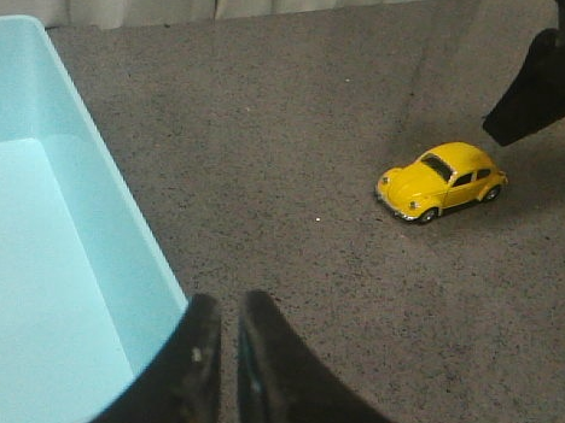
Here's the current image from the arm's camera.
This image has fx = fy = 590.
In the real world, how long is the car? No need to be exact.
About 4 inches
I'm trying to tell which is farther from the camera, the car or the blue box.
The car
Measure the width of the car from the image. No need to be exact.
About 2 inches
